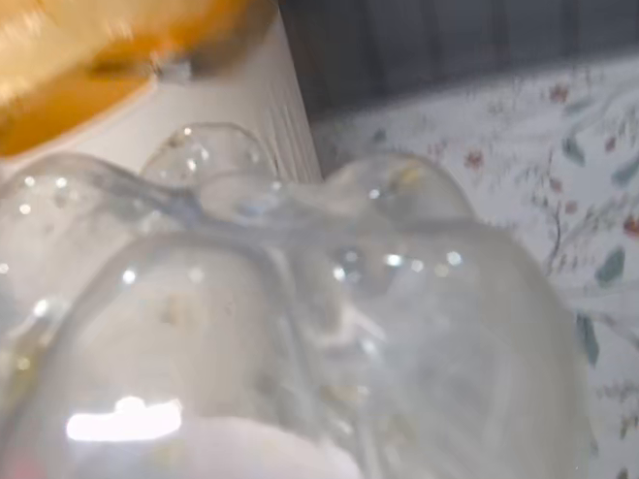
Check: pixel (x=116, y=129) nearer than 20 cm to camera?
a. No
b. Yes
a.

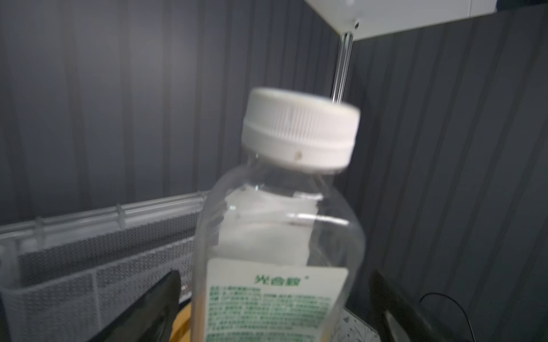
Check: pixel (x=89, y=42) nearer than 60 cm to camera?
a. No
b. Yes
b.

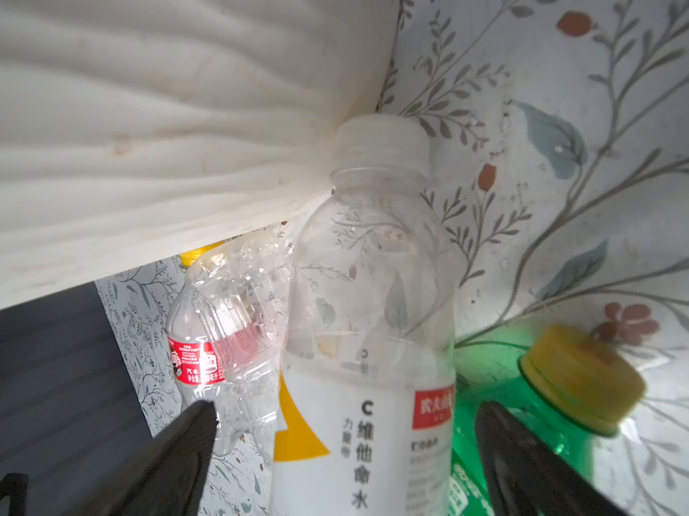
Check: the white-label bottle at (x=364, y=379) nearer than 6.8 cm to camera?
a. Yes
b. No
b.

